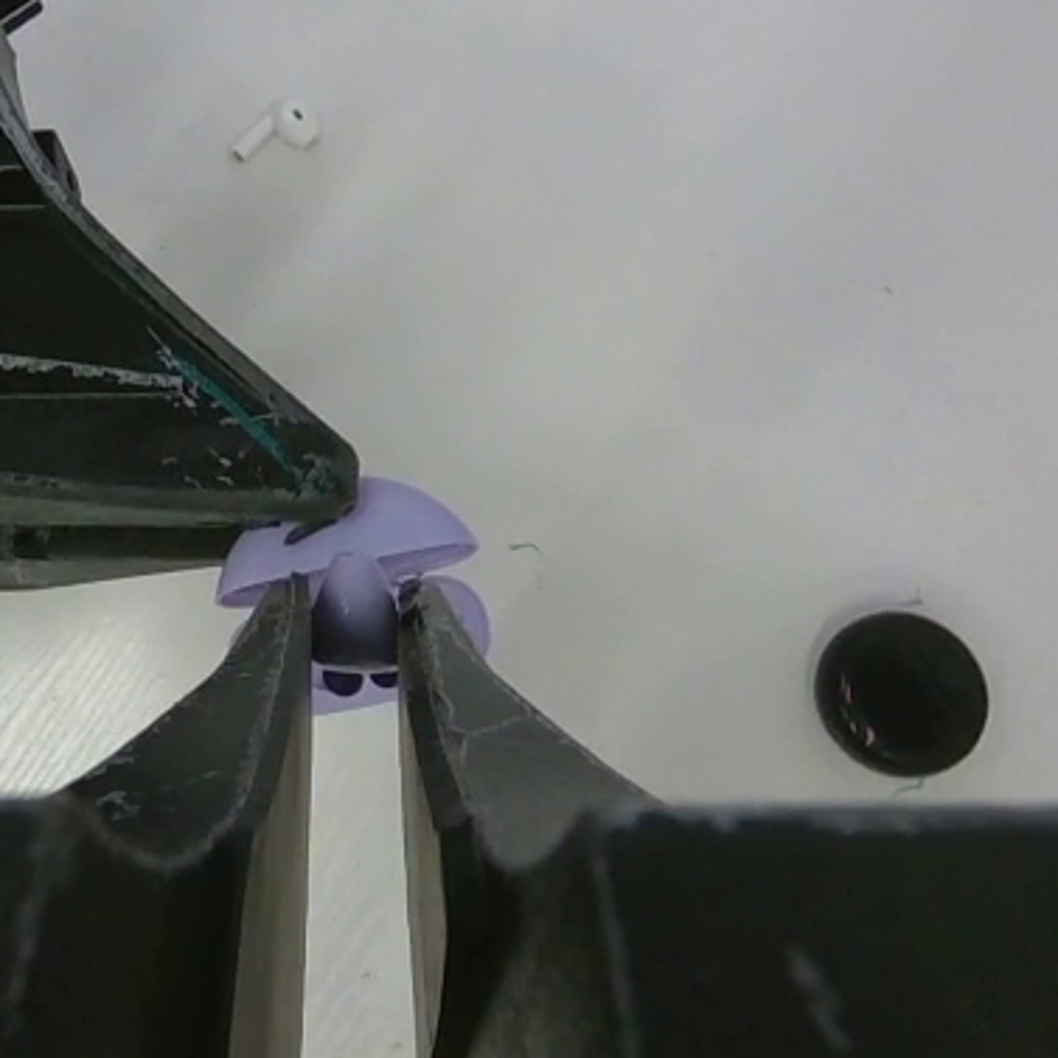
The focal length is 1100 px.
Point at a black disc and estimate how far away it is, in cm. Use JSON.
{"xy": [899, 686], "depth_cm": 32.2}
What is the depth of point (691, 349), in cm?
36.8
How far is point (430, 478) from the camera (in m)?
0.356
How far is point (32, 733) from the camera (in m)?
0.335
